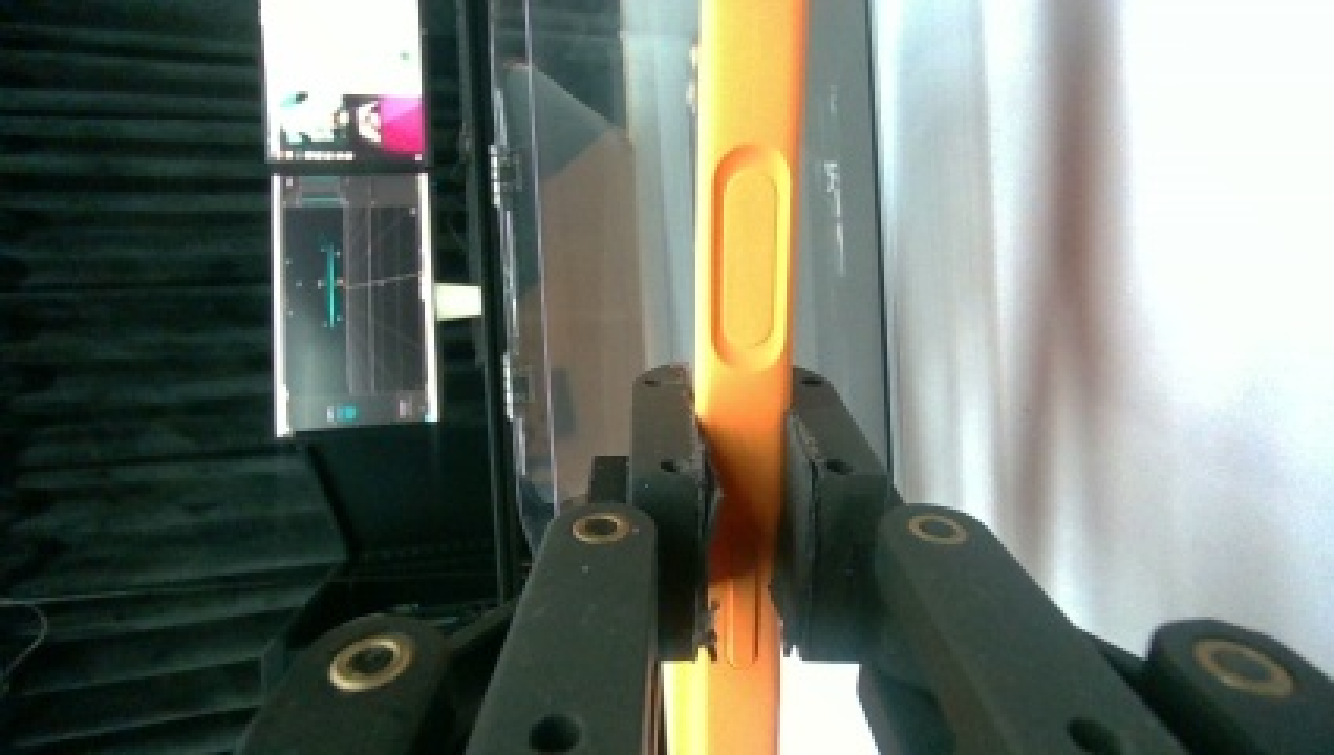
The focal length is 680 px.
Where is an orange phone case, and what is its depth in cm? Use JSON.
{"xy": [753, 29], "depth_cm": 7.9}
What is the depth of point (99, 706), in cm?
168.9
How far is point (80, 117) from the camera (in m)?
1.734
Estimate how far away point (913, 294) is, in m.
0.186
